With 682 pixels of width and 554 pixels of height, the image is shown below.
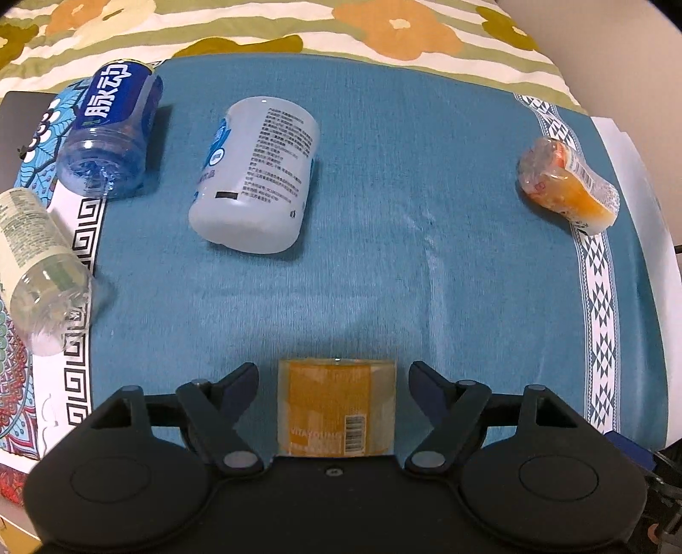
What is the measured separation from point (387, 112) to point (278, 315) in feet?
0.591

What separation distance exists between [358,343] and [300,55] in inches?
10.01

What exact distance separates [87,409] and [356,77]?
12.99 inches

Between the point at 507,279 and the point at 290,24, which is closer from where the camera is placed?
the point at 507,279

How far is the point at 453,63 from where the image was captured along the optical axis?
0.478 m

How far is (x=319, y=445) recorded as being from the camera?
0.388 ft

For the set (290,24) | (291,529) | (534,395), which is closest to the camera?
(291,529)

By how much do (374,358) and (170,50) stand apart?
2.126ft

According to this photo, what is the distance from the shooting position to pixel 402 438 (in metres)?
0.183

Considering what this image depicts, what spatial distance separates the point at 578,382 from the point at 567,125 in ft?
0.972

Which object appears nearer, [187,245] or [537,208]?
[187,245]

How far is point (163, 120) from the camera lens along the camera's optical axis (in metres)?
0.194

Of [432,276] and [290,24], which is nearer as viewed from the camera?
[432,276]

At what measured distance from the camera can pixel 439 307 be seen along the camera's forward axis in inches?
7.89

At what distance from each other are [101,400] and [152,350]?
55 millimetres

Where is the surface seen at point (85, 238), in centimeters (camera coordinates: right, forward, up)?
(-17.7, 17.2, 4.1)

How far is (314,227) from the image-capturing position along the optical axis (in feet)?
0.645

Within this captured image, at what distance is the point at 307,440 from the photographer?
12.0 centimetres

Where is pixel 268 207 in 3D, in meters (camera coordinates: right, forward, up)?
(-0.030, 0.138, 0.040)

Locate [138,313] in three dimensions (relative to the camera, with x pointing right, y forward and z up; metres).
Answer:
(-0.122, 0.172, -0.011)

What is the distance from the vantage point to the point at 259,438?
17.1cm

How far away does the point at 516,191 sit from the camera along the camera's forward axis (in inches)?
8.97

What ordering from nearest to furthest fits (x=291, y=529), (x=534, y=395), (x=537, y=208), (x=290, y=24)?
(x=291, y=529), (x=534, y=395), (x=537, y=208), (x=290, y=24)
